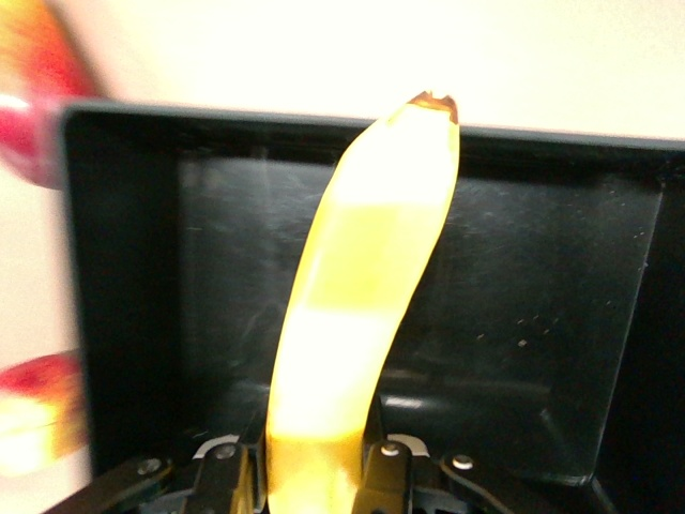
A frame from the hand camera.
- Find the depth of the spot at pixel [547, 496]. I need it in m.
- 0.281 m
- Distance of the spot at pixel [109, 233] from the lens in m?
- 0.206 m
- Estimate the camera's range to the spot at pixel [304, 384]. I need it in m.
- 0.118 m
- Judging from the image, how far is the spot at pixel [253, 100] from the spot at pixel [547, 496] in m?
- 0.328 m
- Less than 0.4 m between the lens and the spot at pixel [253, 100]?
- yes
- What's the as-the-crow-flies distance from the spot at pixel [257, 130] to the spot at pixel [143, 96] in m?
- 0.115 m
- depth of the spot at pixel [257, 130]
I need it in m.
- 0.200 m
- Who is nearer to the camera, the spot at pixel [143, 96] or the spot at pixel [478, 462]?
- the spot at pixel [478, 462]
